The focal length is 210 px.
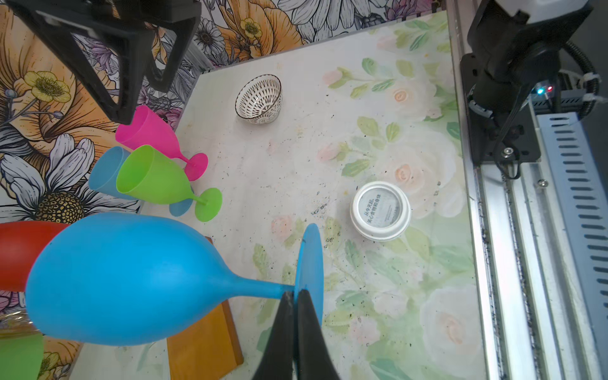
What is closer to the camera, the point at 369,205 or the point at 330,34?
the point at 369,205

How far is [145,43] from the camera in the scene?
136 mm

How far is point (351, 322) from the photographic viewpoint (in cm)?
29.4

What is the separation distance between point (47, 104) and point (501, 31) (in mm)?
760

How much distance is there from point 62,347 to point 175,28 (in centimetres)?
67.4

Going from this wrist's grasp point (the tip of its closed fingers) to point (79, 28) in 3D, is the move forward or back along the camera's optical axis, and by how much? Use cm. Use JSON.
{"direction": "forward", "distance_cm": 3.1}

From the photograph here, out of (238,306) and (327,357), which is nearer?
(327,357)

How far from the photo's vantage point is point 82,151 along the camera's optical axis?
19.30 inches

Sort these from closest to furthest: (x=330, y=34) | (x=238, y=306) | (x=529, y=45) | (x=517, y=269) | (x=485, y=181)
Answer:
(x=529, y=45)
(x=517, y=269)
(x=485, y=181)
(x=238, y=306)
(x=330, y=34)

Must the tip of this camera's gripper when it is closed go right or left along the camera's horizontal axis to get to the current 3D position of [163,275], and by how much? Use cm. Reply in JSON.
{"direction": "left", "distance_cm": 5.8}

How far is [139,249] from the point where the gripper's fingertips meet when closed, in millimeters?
74

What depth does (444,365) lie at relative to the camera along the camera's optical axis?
0.245 meters

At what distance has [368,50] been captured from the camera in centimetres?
47.6

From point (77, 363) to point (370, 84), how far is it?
0.818 metres

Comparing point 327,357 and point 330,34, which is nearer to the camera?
point 327,357

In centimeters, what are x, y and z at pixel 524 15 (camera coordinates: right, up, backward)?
(21.7, 14.8, -20.3)

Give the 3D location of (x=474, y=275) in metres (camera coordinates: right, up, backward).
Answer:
(0.222, -0.107, -0.266)

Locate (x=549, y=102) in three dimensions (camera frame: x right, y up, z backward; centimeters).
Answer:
(36.7, 10.9, -31.0)

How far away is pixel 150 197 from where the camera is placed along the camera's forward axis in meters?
0.349

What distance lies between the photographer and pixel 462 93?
0.357 metres

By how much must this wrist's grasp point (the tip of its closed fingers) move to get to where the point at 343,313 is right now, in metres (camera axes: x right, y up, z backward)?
(0.067, -0.122, -0.208)

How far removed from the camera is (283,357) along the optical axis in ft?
0.199

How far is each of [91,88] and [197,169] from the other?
400 millimetres

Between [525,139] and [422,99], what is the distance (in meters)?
0.152

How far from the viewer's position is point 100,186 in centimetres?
39.0

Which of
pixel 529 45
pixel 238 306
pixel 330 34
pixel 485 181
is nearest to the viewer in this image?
pixel 529 45

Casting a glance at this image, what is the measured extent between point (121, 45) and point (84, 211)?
1.803 ft
